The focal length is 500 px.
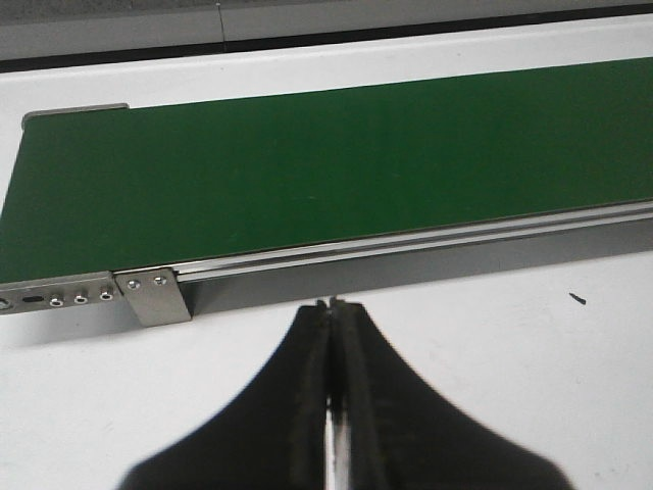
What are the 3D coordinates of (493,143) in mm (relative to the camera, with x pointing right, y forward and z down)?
(123, 373, -59)

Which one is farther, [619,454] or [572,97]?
[572,97]

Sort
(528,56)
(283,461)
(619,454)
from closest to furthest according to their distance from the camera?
(283,461) < (619,454) < (528,56)

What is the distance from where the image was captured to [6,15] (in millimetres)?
482

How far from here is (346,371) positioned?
0.088 metres

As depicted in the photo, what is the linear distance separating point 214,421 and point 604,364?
35.3 centimetres

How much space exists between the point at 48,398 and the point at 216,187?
17.3 centimetres

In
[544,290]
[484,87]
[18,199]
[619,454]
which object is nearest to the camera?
[619,454]

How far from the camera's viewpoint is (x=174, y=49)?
54.6cm

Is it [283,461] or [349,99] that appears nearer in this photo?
[283,461]

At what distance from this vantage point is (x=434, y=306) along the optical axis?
1.222ft

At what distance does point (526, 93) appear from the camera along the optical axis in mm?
408

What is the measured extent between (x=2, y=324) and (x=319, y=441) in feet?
1.202

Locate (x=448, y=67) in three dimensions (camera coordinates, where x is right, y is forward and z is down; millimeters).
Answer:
(130, 541, -166)

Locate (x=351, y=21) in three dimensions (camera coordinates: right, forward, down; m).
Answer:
(0.027, 0.560, -0.223)

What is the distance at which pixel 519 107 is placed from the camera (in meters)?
0.398

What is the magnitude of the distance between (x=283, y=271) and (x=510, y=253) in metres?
0.183

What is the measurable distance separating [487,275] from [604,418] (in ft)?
0.394

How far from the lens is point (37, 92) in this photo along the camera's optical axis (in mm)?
504

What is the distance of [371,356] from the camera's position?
89 millimetres

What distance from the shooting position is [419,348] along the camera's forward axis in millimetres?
352
